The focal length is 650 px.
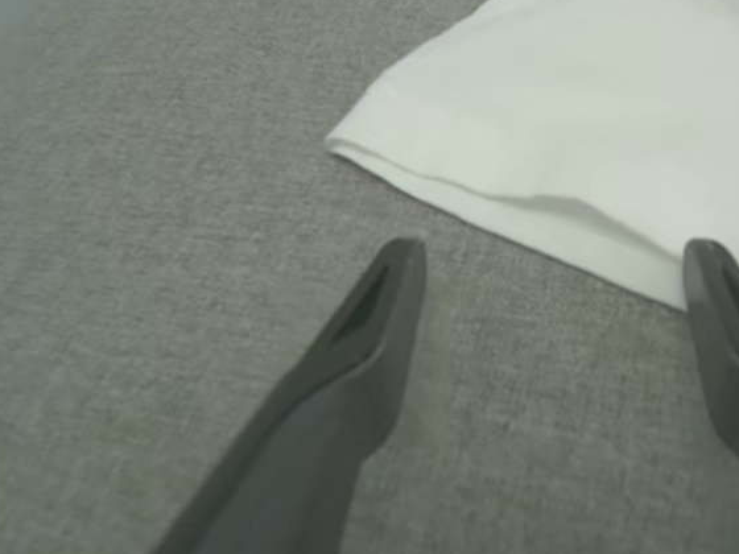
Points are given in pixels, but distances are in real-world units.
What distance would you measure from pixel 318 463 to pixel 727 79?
0.331 feet

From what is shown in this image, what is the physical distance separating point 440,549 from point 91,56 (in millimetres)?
169

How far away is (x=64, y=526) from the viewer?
0.121 metres

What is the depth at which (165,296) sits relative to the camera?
0.456ft

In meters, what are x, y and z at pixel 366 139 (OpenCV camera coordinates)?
(-0.001, -0.029, 0.138)

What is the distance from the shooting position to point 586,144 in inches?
4.59

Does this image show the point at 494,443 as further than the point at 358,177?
No

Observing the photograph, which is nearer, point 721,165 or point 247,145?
point 721,165

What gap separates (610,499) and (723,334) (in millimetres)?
31

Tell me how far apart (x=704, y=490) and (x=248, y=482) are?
62 millimetres

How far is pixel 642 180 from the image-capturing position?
0.107 metres

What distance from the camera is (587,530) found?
0.090 metres

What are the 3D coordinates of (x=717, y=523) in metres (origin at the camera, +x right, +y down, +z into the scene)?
(0.048, 0.035, 0.084)

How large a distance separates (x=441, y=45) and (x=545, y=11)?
0.084 feet

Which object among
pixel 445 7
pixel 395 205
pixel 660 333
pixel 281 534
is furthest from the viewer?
pixel 445 7

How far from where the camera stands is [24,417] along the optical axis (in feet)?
0.443

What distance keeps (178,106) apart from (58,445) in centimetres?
8.3

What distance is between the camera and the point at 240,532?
0.227 ft

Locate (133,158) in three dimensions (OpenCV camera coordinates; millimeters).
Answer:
(-54, -28, 166)

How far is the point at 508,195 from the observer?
119 mm

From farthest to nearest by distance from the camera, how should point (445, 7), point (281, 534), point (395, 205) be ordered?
1. point (445, 7)
2. point (395, 205)
3. point (281, 534)

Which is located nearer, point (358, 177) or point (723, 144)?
point (723, 144)

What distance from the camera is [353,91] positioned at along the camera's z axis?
15.4cm
